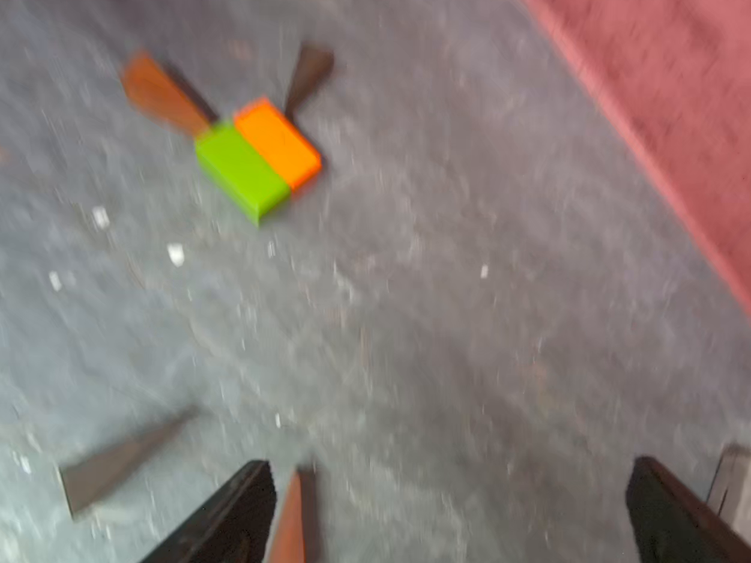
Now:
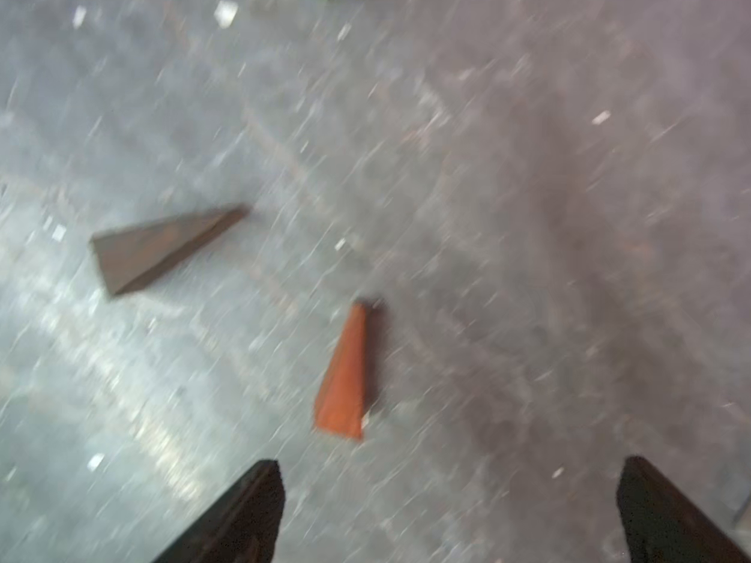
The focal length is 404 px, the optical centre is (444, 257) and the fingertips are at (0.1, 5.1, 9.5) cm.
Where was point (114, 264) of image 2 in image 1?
[78, 484]
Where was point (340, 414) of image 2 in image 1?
out of view
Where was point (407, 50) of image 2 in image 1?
[323, 253]
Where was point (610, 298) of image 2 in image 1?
[517, 417]
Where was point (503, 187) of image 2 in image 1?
[413, 342]
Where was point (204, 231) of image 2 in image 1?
[159, 436]
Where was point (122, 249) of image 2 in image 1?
[86, 468]
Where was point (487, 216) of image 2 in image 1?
[403, 370]
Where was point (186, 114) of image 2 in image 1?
[143, 339]
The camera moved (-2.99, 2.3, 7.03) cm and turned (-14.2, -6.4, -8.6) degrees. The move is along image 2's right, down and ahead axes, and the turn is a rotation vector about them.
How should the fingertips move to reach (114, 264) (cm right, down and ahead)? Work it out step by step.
Match in image 1: (78, 484)
Lens distortion: small, but non-square pixels can throw off triangulation
Depth by eye ≈ 16.9 cm
Right of the camera = (x − centre x) × depth / focal length = (114 − 444) × 16.9 / 404 = -13.8 cm
Down from the camera = (y − centre y) × depth / focal length = (264 − 257) × 16.9 / 404 = 0.3 cm
From the fingertips = (right, down, depth) − fingertips = (-13.8, 0.3, 16.9) − (0.1, 5.1, 9.5) = (-13.9, -4.8, 7.4) cm
Between the fingers? no
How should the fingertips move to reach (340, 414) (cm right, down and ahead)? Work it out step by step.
Match in image 1: out of view, so can't triangulate
Depth by eye ≈ 19.9 cm
Right of the camera ≈ -5.1 cm
Down from the camera ≈ 7.2 cm
From the fingertips = (right, down, depth) − fingertips = (-5.1, 7.2, 19.9) − (0.1, 5.1, 9.5) = (-5.2, 2.1, 10.4) cm
Between the fingers? no
